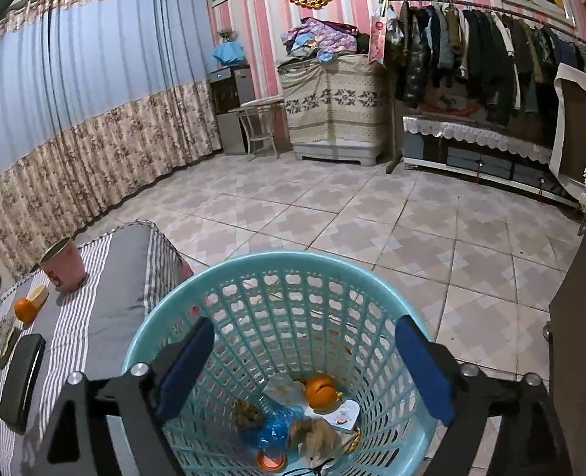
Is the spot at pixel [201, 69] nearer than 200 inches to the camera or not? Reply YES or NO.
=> YES
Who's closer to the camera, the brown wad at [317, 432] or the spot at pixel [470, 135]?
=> The brown wad at [317, 432] is nearer.
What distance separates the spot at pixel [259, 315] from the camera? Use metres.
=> Approximately 0.29 metres.
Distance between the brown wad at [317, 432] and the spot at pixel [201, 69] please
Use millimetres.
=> Estimated: 3197 millimetres.
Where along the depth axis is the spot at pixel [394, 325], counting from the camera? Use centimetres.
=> Maybe 19 centimetres.
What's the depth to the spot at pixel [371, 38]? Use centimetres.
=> It's about 121 centimetres away.
